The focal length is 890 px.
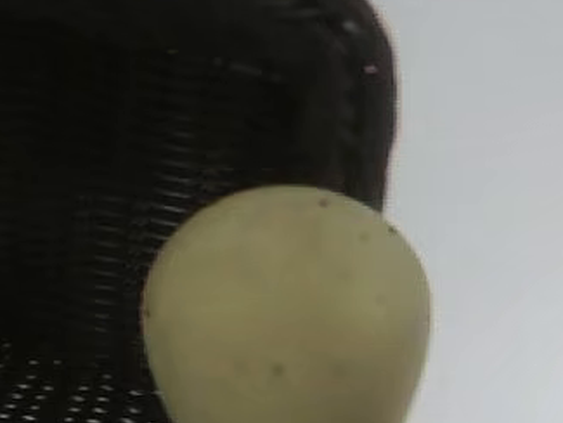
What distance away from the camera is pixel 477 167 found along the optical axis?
291 millimetres

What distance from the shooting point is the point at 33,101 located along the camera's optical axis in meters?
0.30

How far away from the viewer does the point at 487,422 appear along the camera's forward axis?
295 millimetres

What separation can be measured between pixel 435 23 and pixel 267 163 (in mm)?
71

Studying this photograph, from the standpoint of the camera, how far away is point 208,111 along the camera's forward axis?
0.945 ft

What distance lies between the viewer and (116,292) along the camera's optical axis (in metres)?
0.30

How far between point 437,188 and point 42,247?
0.13 m

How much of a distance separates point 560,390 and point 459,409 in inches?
1.30

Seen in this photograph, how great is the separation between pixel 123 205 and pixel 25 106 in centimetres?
4.7

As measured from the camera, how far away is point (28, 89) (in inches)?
11.71

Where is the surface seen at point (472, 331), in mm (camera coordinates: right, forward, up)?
(63, 294, -40)

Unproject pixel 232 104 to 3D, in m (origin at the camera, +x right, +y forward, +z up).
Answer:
(-0.016, 0.286, 0.034)

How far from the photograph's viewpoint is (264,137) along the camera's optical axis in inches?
11.21

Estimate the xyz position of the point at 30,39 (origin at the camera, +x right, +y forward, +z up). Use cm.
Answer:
(-8.3, 29.6, 5.7)

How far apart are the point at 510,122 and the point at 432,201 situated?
0.116 feet

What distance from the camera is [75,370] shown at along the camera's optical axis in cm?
30.2

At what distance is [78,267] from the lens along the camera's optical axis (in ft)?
0.98
